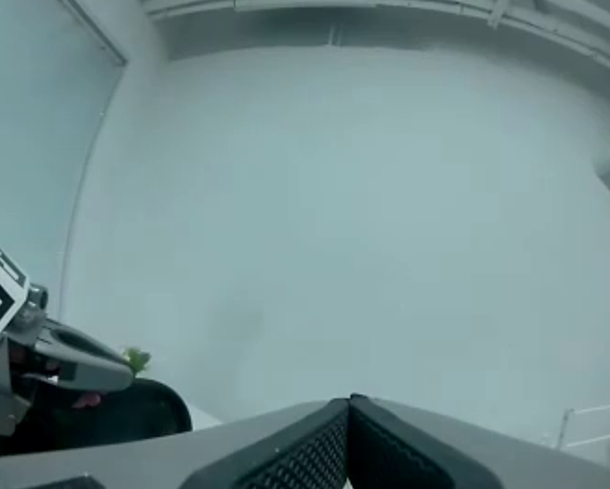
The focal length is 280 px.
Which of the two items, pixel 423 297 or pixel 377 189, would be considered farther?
pixel 377 189

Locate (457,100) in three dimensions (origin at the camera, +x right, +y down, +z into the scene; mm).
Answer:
(811, -813, 1306)

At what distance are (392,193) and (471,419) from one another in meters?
1.153

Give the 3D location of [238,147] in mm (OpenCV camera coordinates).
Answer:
(-361, -514, 1455)

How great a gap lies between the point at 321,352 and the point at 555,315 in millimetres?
1179

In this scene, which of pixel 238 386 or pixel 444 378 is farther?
pixel 238 386

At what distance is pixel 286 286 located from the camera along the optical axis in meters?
1.278

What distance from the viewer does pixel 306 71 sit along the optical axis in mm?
1481

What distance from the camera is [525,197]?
45.32 inches

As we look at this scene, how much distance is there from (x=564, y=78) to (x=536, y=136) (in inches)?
25.46

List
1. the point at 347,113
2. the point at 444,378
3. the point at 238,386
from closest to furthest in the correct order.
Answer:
the point at 444,378 → the point at 238,386 → the point at 347,113

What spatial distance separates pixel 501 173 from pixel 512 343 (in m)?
0.867

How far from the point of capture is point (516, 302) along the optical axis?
42.15 inches

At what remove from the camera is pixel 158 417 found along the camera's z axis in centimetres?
62.9

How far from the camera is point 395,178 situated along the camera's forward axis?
128.1cm

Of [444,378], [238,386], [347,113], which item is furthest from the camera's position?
[347,113]

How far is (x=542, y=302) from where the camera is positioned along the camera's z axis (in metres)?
1.043

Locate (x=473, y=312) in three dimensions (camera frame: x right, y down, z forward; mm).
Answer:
(764, 310, 1103)

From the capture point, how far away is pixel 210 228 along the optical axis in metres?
1.398

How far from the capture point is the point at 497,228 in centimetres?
115.1

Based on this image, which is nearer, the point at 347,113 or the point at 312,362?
the point at 312,362

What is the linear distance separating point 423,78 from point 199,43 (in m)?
1.494

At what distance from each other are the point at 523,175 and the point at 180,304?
189.3 cm
